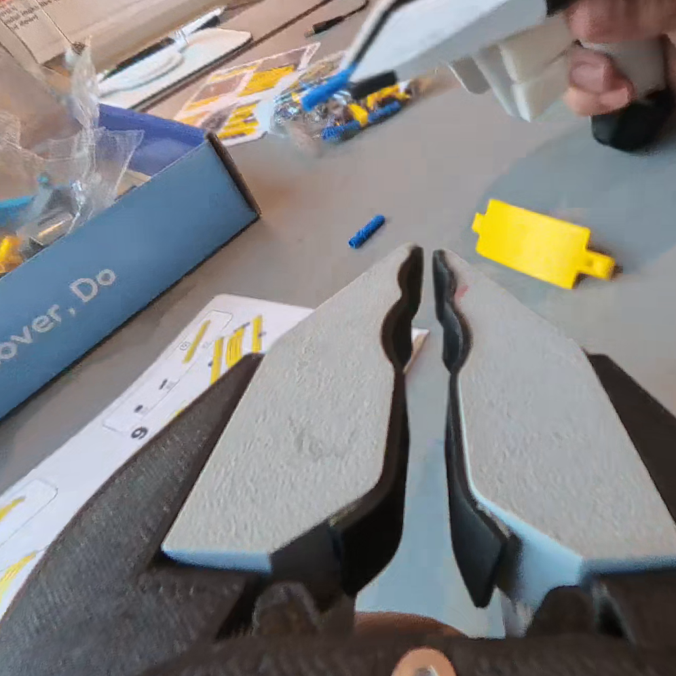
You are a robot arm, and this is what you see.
Is the spot at pixel (514,516) more distant from the camera than 15 centimetres? (yes/no) -> no
Measure the straight-line distance from the spot at pixel (15,399) to the spot at pixel (381,411). -> 26.3 centimetres
quick q: the spot at pixel (573,520) under 5 centimetres from the cam? (yes/no) -> no
Which one's nearer, the spot at pixel (381,411) or the spot at pixel (237,138)? -> the spot at pixel (381,411)
Tell me the distance from the viewpoint to the spot at pixel (119,413). -> 26.0 centimetres
need distance the spot at pixel (119,413) to the spot at pixel (514,516) -> 22.4 centimetres
